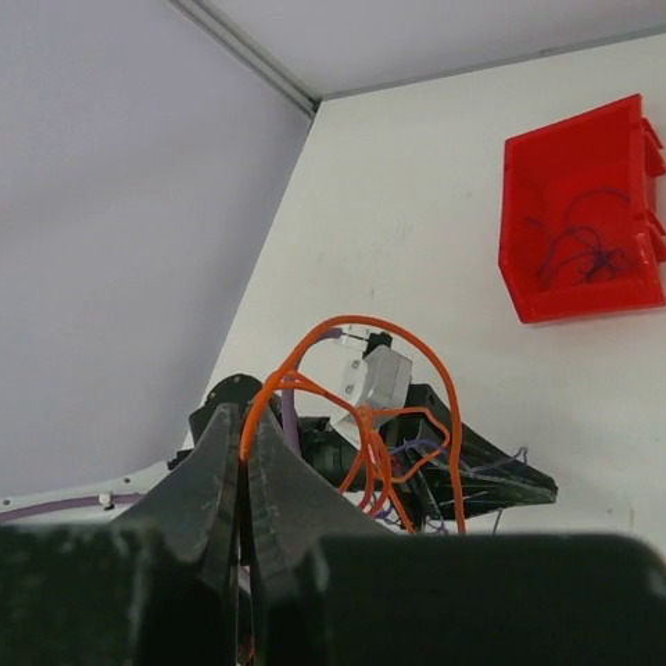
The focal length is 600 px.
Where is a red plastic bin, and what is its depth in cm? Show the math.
Pixel: (582, 235)
Edge pixels: (569, 119), (595, 313)
Size in the image = √((595 - 569)² + (313 - 119)²) = 196 px
Real size ≈ 18.1 cm
Depth = focal length × real size / size in the image = 600 × 18.1 / 196 = 55.4 cm
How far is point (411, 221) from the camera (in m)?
0.755
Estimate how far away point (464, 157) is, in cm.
72.5
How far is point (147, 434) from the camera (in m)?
0.952
